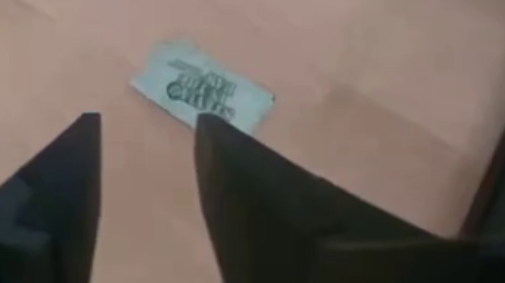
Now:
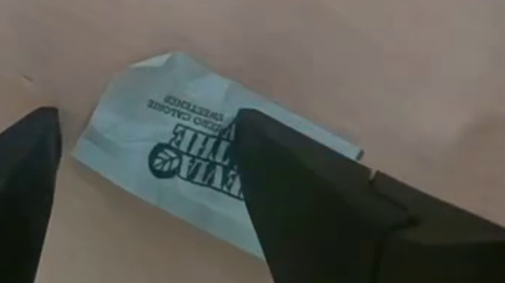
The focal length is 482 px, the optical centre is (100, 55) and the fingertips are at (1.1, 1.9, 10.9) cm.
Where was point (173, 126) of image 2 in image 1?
[178, 73]
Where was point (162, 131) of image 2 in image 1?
[173, 76]
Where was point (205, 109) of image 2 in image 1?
[195, 67]
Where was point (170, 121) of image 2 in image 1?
[177, 71]
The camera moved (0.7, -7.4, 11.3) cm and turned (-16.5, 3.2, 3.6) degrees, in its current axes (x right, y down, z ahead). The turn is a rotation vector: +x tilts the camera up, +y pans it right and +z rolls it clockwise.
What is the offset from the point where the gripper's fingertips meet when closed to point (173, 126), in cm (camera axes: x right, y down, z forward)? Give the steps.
Match in image 1: (178, 73)
Lens distortion: small
Corrected for the turn = (178, 73) rotated by (16.5, -3.2, -3.6) degrees = (149, -72)
Shift in y = -72 - 126 = -198 px
Pixels from centre = -72 - 55 = -127 px
Depth = (focal length * move down - pixels from centre * move ahead) / shift = (482 * (-7.4) - (-127) * 11.3) / (-198) = (-3566.8 - (-1435.1)) / (-198) = -2131.7 / (-198) = 10.8 cm
Right of the camera = (x - centre x) * depth / focal length = (173 - 100) * 10.8 / 482 = 1.6 cm
Down from the camera = (y - centre y) * depth / focal length = (126 - 55) * 10.8 / 482 = 1.6 cm
Offset = (right, down, depth) - fingertips = (1.6, 1.6, 10.8) - (1.1, 1.9, 10.9) = (0.5, -0.3, -0.1) cm
Between the fingers? yes
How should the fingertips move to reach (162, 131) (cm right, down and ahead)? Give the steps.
Match in image 1: (173, 76)
Lens distortion: small
Corrected for the turn = (173, 76) rotated by (16.5, -3.2, -3.6) degrees = (144, -69)
Shift in y = -69 - 131 = -200 px
Pixels from centre = -69 - 55 = -124 px
Depth = (focal length * move down - pixels from centre * move ahead) / shift = (482 * (-7.4) - (-124) * 11.3) / (-200) = (-3566.8 - (-1401.2)) / (-200) = -2165.6 / (-200) = 10.8 cm
Right of the camera = (x - centre x) * depth / focal length = (162 - 100) * 10.8 / 482 = 1.4 cm
Down from the camera = (y - centre y) * depth / focal length = (131 - 55) * 10.8 / 482 = 1.7 cm
Offset = (right, down, depth) - fingertips = (1.4, 1.7, 10.8) - (1.1, 1.9, 10.9) = (0.3, -0.2, -0.1) cm
Between the fingers? yes
